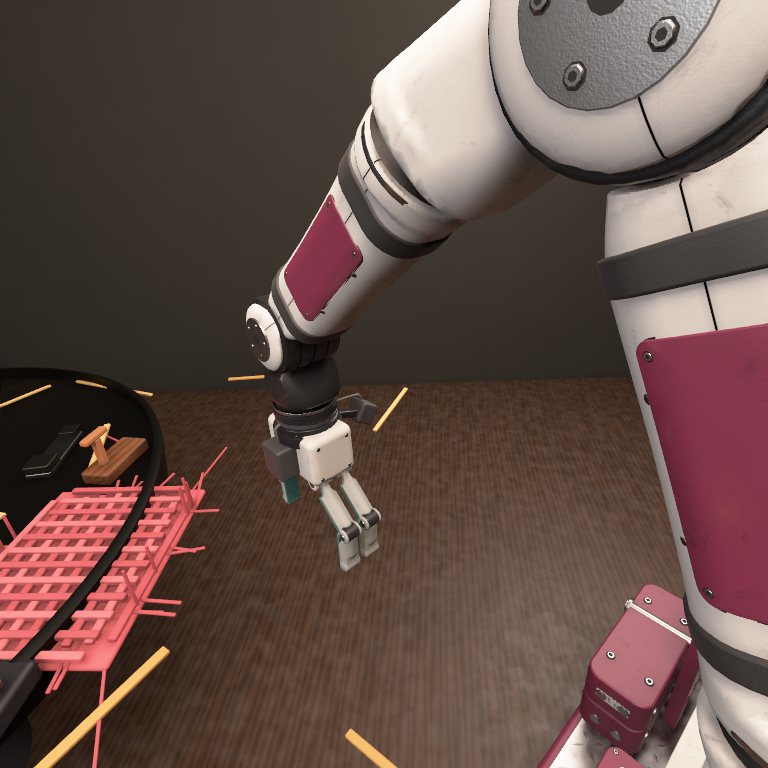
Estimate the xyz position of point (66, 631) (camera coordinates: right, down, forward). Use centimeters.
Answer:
(-41.8, 32.6, 63.6)

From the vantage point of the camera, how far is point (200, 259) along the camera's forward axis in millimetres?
2550

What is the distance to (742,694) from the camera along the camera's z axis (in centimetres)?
18.4

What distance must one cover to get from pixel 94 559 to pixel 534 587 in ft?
4.233

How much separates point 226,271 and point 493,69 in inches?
102.76

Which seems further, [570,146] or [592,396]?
[592,396]

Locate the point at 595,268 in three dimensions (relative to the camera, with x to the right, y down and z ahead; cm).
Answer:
(109.1, -59.6, 249.1)

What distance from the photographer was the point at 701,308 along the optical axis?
150mm

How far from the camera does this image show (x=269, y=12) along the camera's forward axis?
6.706 feet

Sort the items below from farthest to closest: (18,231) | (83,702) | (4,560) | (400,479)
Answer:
1. (18,231)
2. (400,479)
3. (83,702)
4. (4,560)

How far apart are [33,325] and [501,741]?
3.042 metres

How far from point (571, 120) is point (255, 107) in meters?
2.466

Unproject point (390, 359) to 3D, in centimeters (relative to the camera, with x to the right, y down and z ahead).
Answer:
(3.7, -14.1, 277.9)

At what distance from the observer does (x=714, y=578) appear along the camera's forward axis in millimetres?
178

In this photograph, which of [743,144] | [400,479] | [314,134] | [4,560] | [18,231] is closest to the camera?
[743,144]

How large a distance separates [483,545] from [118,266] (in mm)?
2314

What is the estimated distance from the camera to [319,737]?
1.206 m

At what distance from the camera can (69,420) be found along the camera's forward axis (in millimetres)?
1177

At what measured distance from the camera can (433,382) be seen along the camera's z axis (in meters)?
2.837

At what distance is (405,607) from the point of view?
4.984 ft

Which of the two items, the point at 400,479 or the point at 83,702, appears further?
the point at 400,479

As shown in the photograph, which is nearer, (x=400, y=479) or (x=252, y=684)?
(x=252, y=684)

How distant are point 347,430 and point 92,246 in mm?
2663
